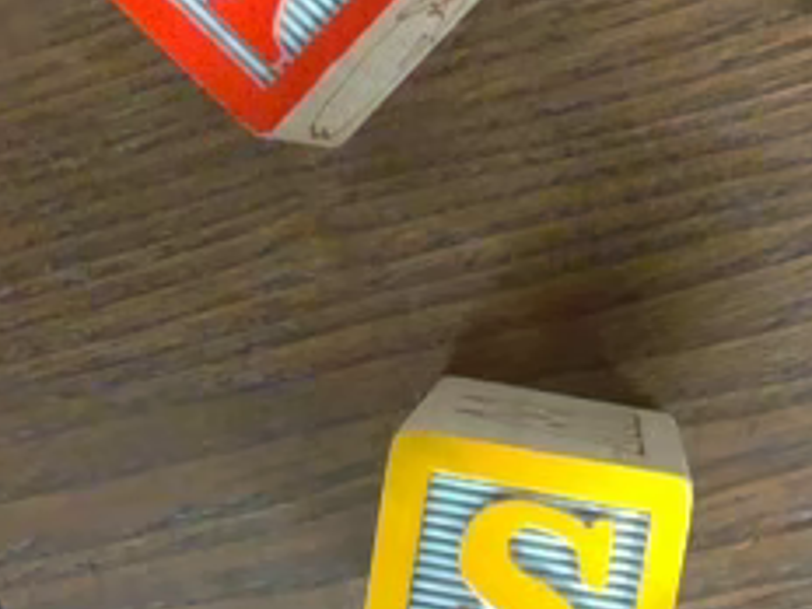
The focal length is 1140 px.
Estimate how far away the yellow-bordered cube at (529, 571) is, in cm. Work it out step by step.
Actual span ~ 3.0 cm
Opposite edges: (377, 546), (674, 596)
Span in pixels = sqrt((674 - 377)**2 + (596 - 546)**2) = 301 px
Depth = focal length * actual span / span in pixels = 1140 * 3.0 / 301 = 11.4 cm
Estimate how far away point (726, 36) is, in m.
0.141
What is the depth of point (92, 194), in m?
0.147
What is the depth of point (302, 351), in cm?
14.6
